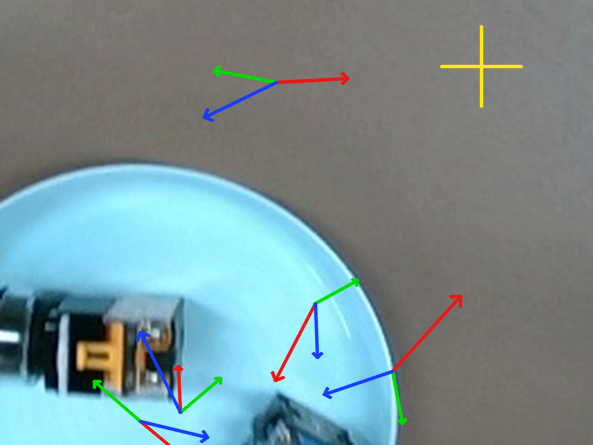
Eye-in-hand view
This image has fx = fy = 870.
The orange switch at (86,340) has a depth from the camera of 29.0 centimetres.
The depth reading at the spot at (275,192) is 32.0 centimetres.
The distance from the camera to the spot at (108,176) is 30.2 centimetres.
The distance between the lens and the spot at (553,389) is 34.0 centimetres.
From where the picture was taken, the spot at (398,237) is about 32.6 centimetres away.
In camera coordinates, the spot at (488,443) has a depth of 34.3 centimetres.
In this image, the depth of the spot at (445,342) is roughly 33.4 centimetres.
